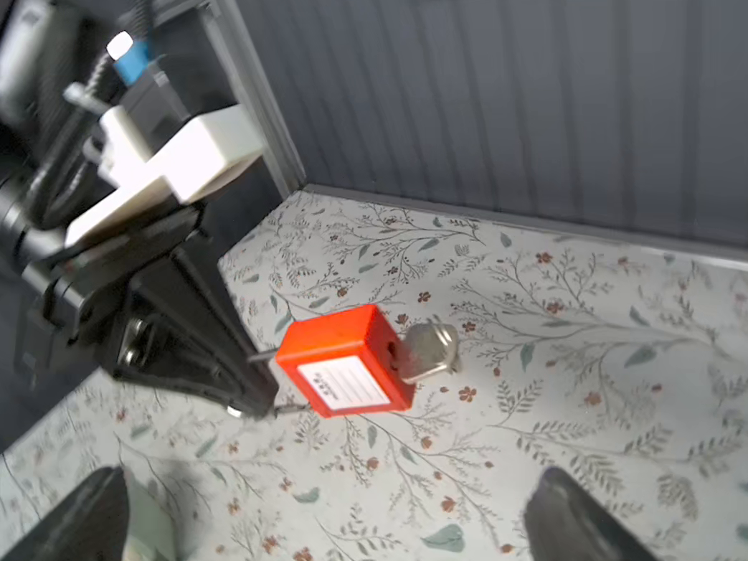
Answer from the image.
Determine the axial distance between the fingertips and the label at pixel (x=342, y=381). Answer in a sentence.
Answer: The remaining forward travel before the fingers are even with the label at pixel (x=342, y=381) is 81 millimeters.
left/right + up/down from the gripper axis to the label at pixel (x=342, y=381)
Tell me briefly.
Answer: Go 7 millimeters to the right and 51 millimeters down.
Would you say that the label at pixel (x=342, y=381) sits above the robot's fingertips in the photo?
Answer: Yes.
